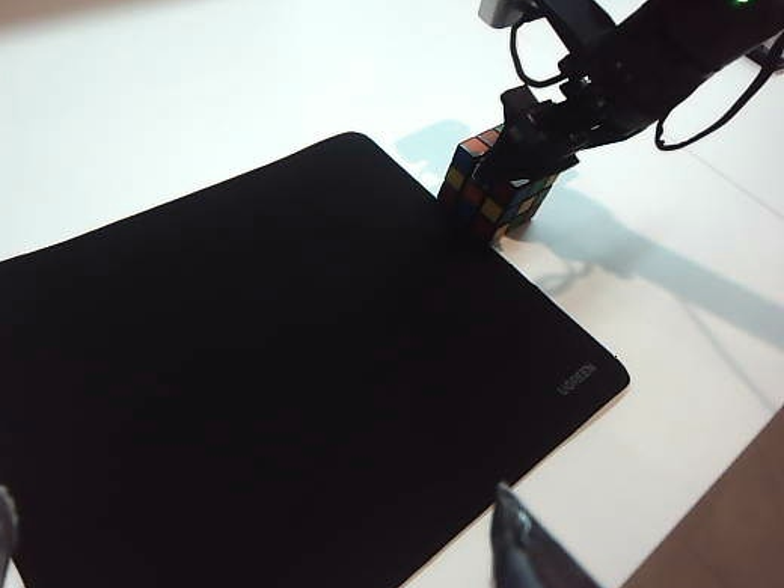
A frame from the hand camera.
**Question:** How much approach distance remains between the fingertips and the cube @ (490, 187)? (in cm)
**Answer:** The cube @ (490, 187): 38.2 cm.

**Question:** Operator question: is the cube @ (490, 187) on the right of the gripper? (yes/no)
**Answer:** Yes.

